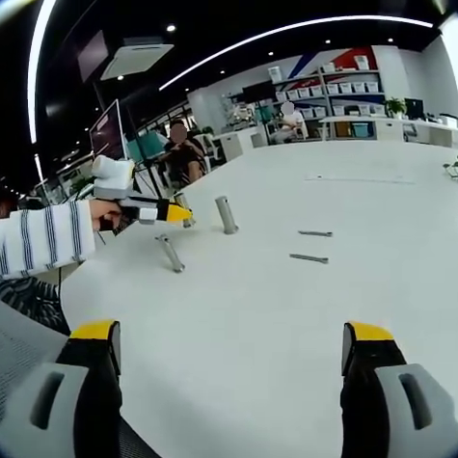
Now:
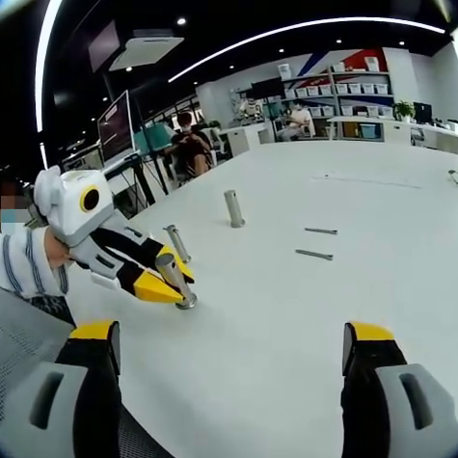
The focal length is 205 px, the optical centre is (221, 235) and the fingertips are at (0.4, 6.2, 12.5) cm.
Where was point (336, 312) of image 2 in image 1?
[332, 315]
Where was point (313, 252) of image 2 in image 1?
[308, 256]
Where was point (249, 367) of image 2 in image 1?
[246, 373]
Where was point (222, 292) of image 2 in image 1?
[217, 299]
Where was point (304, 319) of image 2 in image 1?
[300, 324]
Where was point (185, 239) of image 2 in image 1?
[178, 248]
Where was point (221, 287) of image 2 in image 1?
[216, 293]
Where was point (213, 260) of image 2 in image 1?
[207, 267]
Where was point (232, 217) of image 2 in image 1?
[225, 223]
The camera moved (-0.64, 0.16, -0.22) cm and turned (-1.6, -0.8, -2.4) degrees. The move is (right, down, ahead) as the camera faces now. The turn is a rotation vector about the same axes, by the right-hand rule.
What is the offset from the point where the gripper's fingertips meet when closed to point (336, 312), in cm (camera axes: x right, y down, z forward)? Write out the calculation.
Same point in image 1: (332, 315)
Lens distortion: too large to triangulate
Depth ≈ 16.8 cm
Right of the camera ≈ 11.2 cm
Down from the camera ≈ 7.6 cm
Offset = (right, down, depth) - fingertips = (11.2, 7.6, 16.8) - (0.4, 6.2, 12.5) = (10.8, 1.4, 4.3) cm
If I closed now, would that point be between the fingertips? no
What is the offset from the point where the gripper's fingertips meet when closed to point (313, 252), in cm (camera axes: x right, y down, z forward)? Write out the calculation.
Same point in image 1: (308, 256)
Lens distortion: small
With the camera's turn undone = (308, 256) rotated by (1.6, 0.8, 2.4) degrees = (310, 254)
Shift in x = 310 - 313 = -3 px, too small to triangulate
Depth ≈ 25.2 cm
Right of the camera ≈ 12.2 cm
Down from the camera ≈ 2.2 cm
Offset = (right, down, depth) - fingertips = (12.2, 2.2, 25.2) - (0.4, 6.2, 12.5) = (11.8, -4.0, 12.7) cm
If I closed now, would that point be between the fingertips? no
